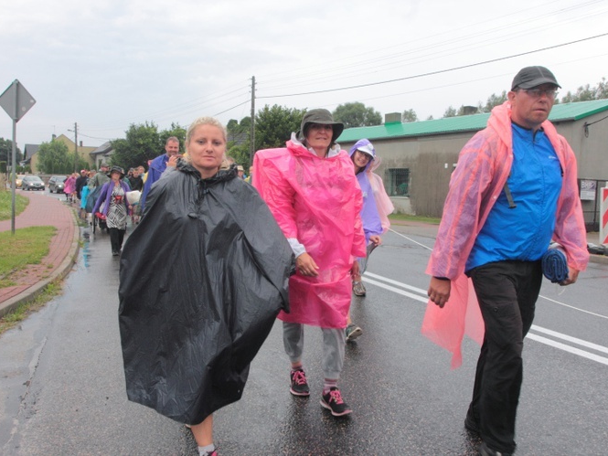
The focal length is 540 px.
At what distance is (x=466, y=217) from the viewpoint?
2.68 m

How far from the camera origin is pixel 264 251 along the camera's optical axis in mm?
2677

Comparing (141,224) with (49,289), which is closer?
(141,224)

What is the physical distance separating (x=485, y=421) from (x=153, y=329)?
5.75 ft

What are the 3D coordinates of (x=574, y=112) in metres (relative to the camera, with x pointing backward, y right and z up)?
(-20.40, 10.44, 4.44)

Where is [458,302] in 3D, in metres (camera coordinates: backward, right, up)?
(-3.04, 0.88, -0.43)

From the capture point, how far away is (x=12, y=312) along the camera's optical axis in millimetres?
5990

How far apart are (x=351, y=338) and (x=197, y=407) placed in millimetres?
2543

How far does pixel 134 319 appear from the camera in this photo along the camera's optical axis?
2663 mm

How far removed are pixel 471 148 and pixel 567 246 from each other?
790mm

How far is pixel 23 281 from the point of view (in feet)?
24.0

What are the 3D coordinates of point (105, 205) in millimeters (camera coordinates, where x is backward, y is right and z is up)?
(-10262, -3768, 435)

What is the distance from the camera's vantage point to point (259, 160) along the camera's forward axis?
339cm

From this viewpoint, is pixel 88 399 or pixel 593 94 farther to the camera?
pixel 593 94

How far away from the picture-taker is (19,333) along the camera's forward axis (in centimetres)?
532

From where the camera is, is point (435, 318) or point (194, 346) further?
point (435, 318)

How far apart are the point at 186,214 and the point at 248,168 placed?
1593 inches

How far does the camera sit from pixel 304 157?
11.0ft

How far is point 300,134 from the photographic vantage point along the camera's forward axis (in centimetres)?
352

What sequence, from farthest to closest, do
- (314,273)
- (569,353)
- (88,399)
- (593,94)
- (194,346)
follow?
1. (593,94)
2. (569,353)
3. (88,399)
4. (314,273)
5. (194,346)

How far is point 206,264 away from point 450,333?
1.48 meters

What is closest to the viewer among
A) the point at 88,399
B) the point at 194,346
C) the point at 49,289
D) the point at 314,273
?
the point at 194,346

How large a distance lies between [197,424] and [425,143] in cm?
2489
